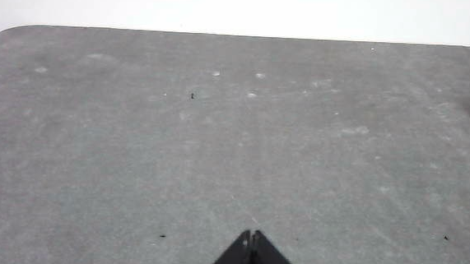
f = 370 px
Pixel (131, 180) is zero centimetres above the table.
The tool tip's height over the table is ten centimetres.
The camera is twenty centimetres above the table.
